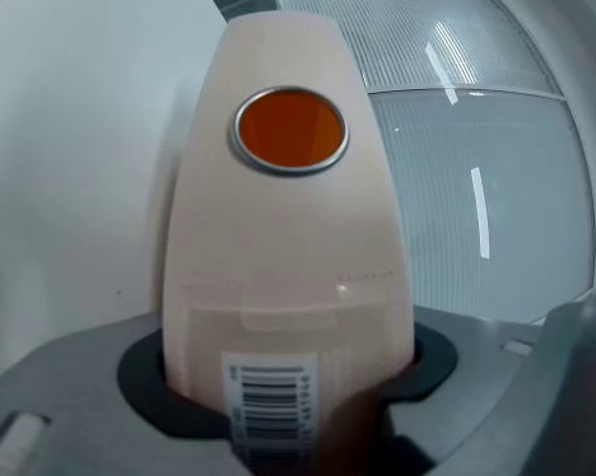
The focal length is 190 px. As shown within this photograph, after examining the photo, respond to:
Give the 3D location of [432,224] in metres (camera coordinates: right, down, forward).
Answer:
(0.495, -0.035, 0.635)

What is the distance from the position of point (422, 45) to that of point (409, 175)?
0.678 meters

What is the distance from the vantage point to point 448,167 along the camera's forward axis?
59.9 centimetres

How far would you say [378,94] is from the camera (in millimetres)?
620

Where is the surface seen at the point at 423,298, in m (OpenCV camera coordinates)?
(0.471, 0.242, 0.663)

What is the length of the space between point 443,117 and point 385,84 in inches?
10.94

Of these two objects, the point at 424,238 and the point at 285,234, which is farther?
the point at 424,238

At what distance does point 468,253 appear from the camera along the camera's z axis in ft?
2.015

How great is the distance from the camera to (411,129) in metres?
0.612

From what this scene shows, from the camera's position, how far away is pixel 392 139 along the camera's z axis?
2.074 feet

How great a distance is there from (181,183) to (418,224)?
75.3 cm

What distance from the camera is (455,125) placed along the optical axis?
0.571 meters

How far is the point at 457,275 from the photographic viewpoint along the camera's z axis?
0.629 metres

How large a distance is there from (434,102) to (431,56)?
26.5 cm

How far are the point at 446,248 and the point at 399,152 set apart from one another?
405mm

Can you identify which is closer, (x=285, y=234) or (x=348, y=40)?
(x=285, y=234)

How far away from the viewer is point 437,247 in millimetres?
638

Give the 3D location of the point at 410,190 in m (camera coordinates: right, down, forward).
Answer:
(0.417, -0.164, 0.639)

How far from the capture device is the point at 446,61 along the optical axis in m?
0.525

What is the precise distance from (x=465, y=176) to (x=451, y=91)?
38.5 cm
